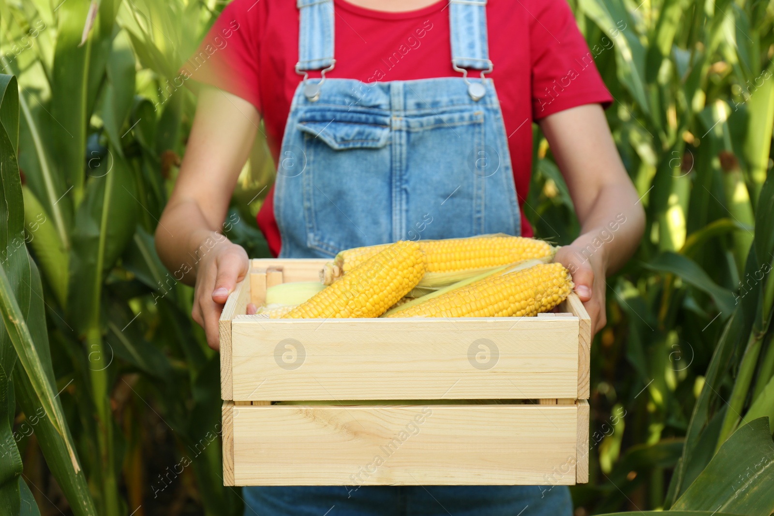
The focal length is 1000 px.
Please verify whether the lens is less than 0.4m from the corn cob located at (451, 258). (yes/no) No
Please verify whether the lens is less than 0.43m from the wooden slat located at (404, 357). (yes/no) No
Please verify whether the lens is less than 1m from the wooden crate. (yes/no) Yes
Please verify whether the lens is less than 0.7m from the spot at pixel (409, 2). (yes/no) No
Please verify whether the lens is less than 0.6m from the spot at pixel (262, 423). (yes/no) No
Please verify whether the lens is less than 0.4m from the spot at pixel (246, 333). (yes/no) No
